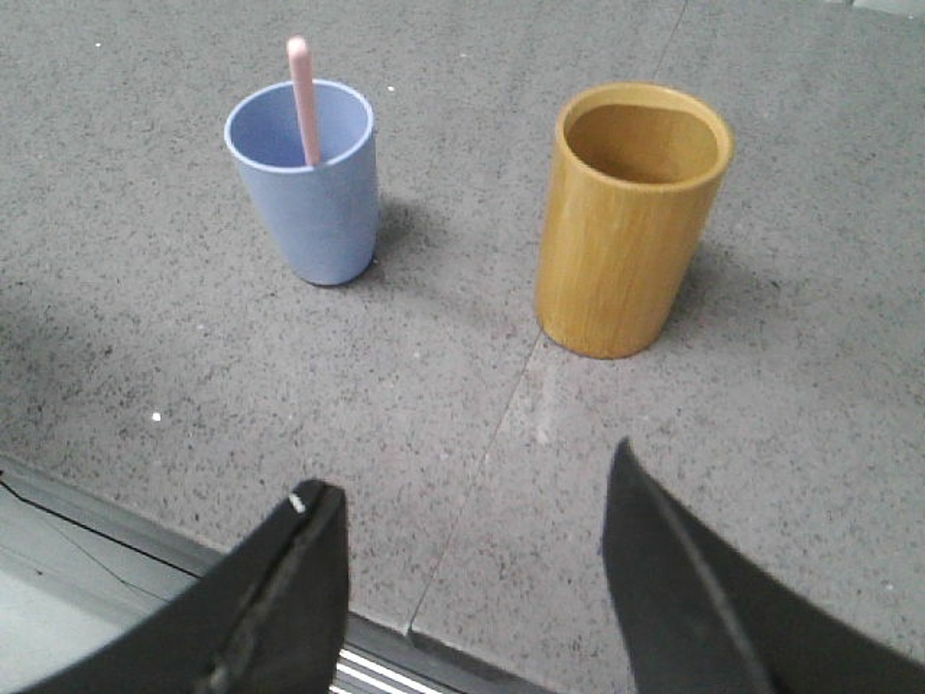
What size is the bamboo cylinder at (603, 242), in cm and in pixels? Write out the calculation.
Physical size ~ 14.7 cm
Endpoints: (563, 345), (665, 87)
Size in the image = sqrt((665 - 563)**2 + (345 - 87)**2) = 277 px
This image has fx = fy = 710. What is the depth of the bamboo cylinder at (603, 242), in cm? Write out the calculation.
Distance = focal length * physical size / size in the image = 710 * 14.7 / 277 = 37.7 cm
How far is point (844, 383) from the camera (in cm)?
40.4
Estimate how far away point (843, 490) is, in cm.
36.6
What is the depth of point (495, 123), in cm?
54.8
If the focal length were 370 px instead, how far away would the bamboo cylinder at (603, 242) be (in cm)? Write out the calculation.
Distance = focal length * physical size / size in the image = 370 * 14.7 / 277 = 19.6 cm
